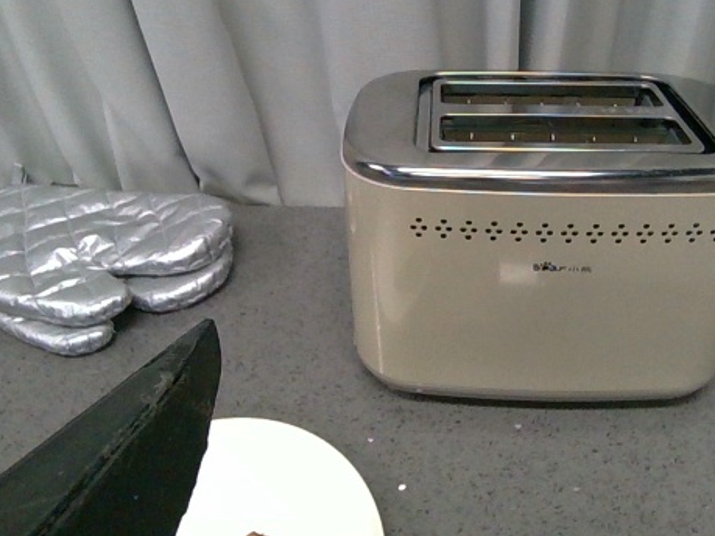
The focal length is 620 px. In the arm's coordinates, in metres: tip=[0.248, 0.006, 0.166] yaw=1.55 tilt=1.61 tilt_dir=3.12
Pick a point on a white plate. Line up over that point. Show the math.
White plate: at (273, 479)
Spot straight below the gripper: below the picture
Offset right in the picture ≈ -0.096 m
Offset up in the picture ≈ 0.161 m
Picture right, in the arm's axes = (cos(yaw), sin(yaw)) = (cos(1.55), sin(1.55)) = (0.021, 1.000)
Picture up, in the arm's axes = (-sin(yaw), cos(yaw)) = (-1.000, 0.021)
Move = offset right × picture right + offset up × picture up = -0.096 × (0.021, 1.000) + 0.161 × (-1.000, 0.021) = (-0.163, -0.093) m
New position = tip + move = (0.248, 0.006) + (-0.163, -0.093) = (0.085, -0.087) m
Length of the move = √((-0.163)² + (-0.093)²) = 0.188 m
Lined up before the move (within 0.02 m)? 0.188 ≥ 0.02, so no
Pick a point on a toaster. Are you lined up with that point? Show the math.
Toaster: at (556, 229)
Spot straight below the gripper: below the picture
Offset right in the picture ≈ 0.064 m
Offset up in the picture ≈ 0.203 m
Picture right, in the arm's axes = (cos(yaw), sin(yaw)) = (cos(1.55), sin(1.55)) = (0.021, 1.000)
Picture up, in the arm's axes = (-sin(yaw), cos(yaw)) = (-1.000, 0.021)
Move = offset right × picture right + offset up × picture up = 0.064 × (0.021, 1.000) + 0.203 × (-1.000, 0.021) = (-0.202, 0.068) m
New position = tip + move = (0.248, 0.006) + (-0.202, 0.068) = (0.046, 0.074) m
Length of the move = √((-0.202)² + 0.068²) = 0.213 m
Lined up (within 0.02 m)? 0.213 ≥ 0.02, so no
